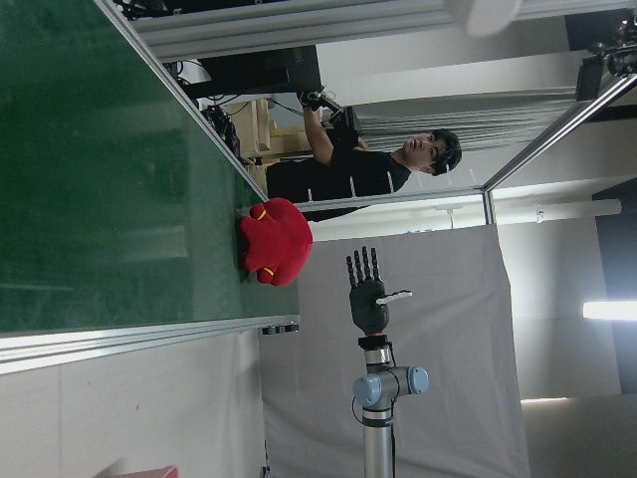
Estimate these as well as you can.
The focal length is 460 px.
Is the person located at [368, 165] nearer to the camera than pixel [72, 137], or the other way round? pixel [72, 137]
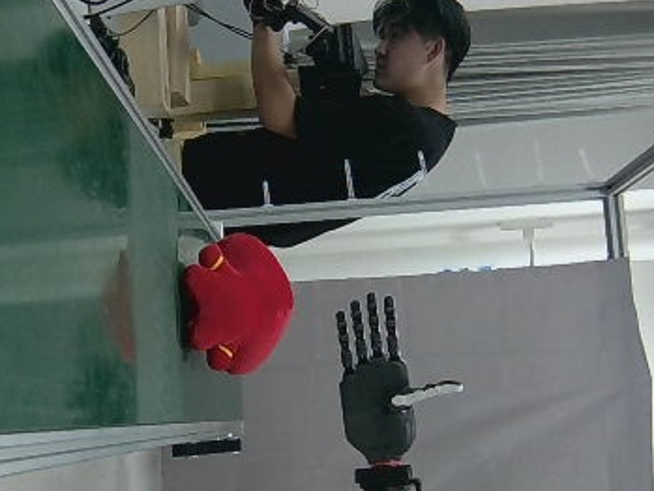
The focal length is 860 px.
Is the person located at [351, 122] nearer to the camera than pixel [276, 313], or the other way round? pixel [276, 313]
